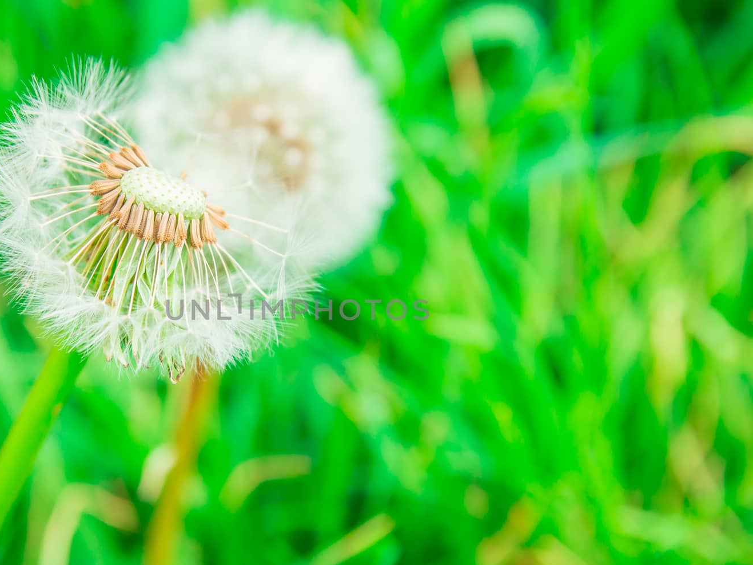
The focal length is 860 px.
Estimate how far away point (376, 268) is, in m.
0.20
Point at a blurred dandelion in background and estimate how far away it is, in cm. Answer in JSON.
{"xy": [277, 127], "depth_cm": 16.3}
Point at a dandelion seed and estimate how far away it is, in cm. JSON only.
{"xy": [123, 234], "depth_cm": 9.1}
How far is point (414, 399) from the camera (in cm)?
19.1
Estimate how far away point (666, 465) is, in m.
0.21
